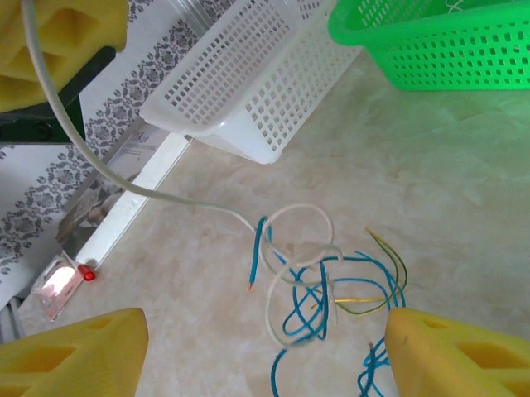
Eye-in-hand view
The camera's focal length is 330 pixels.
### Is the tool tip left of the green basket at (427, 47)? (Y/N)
Y

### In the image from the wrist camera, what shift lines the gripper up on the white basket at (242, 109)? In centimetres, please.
2.2 left and 1.6 up

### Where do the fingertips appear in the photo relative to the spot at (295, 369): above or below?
above

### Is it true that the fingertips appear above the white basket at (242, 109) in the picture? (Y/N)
N

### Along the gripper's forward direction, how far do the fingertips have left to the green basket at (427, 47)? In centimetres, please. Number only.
22.2

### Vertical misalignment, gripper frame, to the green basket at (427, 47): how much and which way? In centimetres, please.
7.2 up

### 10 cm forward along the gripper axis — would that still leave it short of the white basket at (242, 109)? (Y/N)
Y

